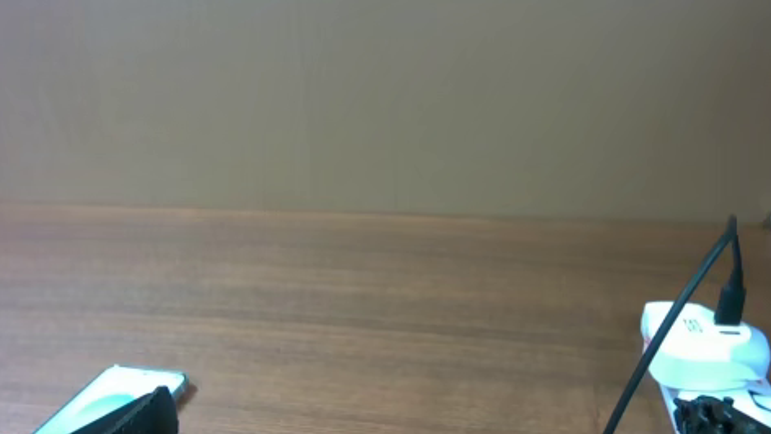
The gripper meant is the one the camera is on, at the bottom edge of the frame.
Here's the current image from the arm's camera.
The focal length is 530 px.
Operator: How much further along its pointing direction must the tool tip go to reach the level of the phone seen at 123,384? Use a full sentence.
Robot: Moving straight along its axis, the tool tip reaches the level of the phone seen at 123,384 after 8.6 inches.
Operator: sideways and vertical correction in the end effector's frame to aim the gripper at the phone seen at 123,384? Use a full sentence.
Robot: Aligning the claw with the phone seen at 123,384 in the tool frame takes 8.7 inches to the left and 7.3 inches down.
